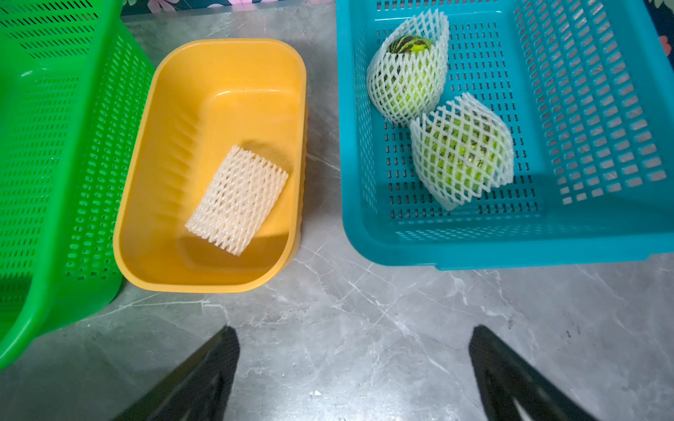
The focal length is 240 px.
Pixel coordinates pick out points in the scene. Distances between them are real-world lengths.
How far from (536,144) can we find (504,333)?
204 mm

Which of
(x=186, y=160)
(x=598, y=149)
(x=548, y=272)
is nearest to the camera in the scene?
(x=598, y=149)

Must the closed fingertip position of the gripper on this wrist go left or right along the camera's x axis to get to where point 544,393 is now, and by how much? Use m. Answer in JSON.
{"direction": "right", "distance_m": 0.051}

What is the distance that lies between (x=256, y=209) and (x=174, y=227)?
10.1 cm

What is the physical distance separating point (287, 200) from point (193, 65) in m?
0.179

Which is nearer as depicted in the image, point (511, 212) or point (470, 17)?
point (511, 212)

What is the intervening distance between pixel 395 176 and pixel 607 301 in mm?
249

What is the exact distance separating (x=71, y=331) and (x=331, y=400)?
11.37 inches

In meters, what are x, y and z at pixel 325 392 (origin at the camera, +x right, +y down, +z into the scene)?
(-0.022, 0.173, 0.233)

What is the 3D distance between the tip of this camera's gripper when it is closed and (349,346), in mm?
169

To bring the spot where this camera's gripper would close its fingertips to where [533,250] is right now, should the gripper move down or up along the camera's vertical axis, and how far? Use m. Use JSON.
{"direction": "up", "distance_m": 0.022}

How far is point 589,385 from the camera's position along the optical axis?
0.743ft

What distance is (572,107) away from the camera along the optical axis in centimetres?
24.9

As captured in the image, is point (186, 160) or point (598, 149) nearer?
point (598, 149)

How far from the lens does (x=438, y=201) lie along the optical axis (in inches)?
9.65

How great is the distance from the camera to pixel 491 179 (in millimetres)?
198

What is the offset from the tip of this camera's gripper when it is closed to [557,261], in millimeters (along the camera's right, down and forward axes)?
(136, -16, 58)

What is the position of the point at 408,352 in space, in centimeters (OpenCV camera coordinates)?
(6.2, 13.9, 23.9)

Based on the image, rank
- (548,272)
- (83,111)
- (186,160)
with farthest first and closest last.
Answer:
1. (186,160)
2. (548,272)
3. (83,111)

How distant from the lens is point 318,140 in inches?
11.69

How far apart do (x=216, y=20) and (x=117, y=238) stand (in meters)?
0.327

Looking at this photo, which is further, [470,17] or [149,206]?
[470,17]

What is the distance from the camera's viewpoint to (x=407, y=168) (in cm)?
28.2

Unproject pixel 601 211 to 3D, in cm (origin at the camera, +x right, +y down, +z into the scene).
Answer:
(24.1, 0.6, 22.3)

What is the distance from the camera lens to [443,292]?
0.251 m

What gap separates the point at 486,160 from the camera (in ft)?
0.652

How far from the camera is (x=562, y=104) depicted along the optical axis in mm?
257
